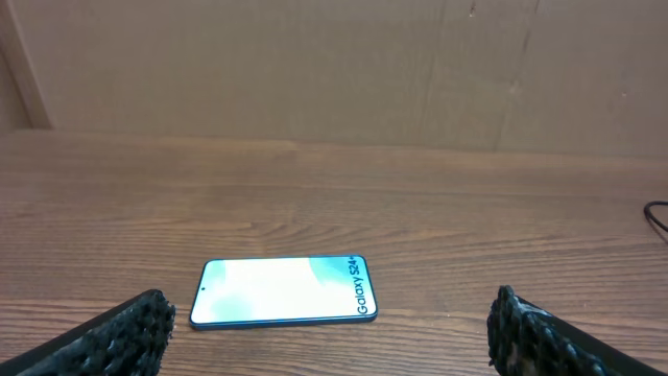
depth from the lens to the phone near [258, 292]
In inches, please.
11.8 in from the camera.
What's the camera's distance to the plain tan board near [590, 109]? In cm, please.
Roughly 59.4 cm from the viewpoint.
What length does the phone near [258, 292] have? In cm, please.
around 15.5 cm
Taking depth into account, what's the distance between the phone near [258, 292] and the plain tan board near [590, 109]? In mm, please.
Looks like 641 mm.
